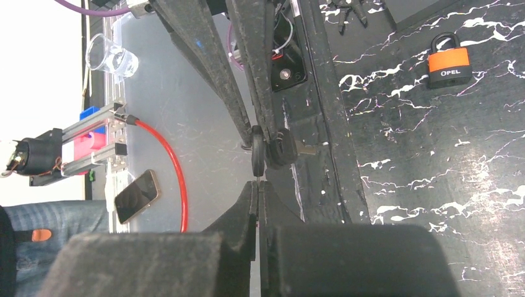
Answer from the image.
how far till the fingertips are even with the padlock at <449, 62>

The remaining forward travel before the fingers are even with the padlock at <449, 62> is 22.0 cm.

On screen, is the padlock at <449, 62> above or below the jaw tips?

In the image, the padlock at <449, 62> is above the jaw tips.

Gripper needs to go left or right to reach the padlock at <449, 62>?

In this image, the padlock at <449, 62> sits on the gripper's right.

